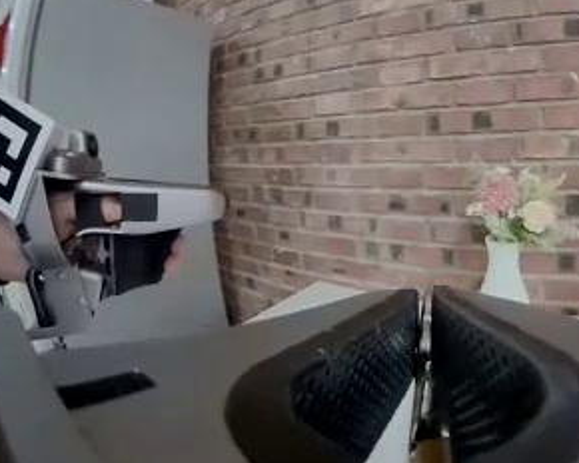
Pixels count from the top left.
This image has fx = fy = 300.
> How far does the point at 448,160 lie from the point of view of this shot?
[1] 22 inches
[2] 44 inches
1
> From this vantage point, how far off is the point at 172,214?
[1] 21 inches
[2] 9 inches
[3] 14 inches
2
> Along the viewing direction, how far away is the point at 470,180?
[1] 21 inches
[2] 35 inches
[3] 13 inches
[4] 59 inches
1
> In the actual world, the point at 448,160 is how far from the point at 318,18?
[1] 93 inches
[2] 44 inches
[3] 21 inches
3
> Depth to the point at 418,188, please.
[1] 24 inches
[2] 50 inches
1
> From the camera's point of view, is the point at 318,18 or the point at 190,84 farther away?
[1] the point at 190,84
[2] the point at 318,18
1
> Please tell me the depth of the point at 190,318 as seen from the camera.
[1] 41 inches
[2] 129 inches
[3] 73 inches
1
